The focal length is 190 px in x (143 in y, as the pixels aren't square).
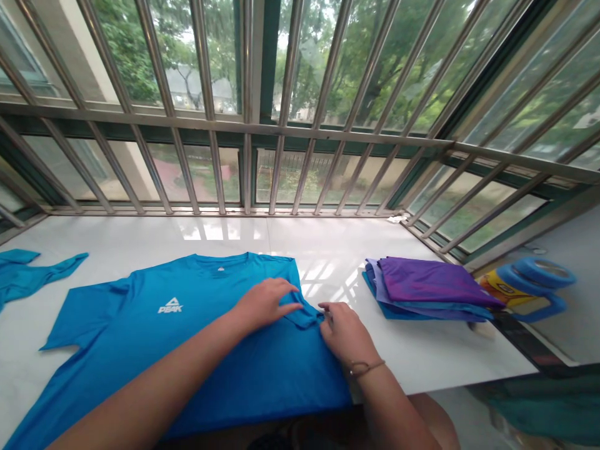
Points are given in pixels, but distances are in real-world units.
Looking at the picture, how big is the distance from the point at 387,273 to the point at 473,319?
0.770 feet

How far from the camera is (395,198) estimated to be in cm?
99.1

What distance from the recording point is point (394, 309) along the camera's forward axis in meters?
0.515

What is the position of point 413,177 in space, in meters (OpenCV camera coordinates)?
(0.498, -0.281, 0.895)

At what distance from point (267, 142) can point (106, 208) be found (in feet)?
2.195

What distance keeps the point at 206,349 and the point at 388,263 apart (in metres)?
0.472

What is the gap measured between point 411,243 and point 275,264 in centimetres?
61.1

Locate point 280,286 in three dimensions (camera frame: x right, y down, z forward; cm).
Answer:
(-4.4, 17.7, 43.2)

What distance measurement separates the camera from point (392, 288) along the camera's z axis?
487mm

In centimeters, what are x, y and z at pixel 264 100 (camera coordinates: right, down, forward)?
(-10.2, -46.5, 52.1)

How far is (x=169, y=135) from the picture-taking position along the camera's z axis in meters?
0.556

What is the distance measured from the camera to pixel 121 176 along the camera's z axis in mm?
567

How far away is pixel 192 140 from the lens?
0.583 metres

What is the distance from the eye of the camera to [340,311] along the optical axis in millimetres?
435

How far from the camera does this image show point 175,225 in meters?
0.725

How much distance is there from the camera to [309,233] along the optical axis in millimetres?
987
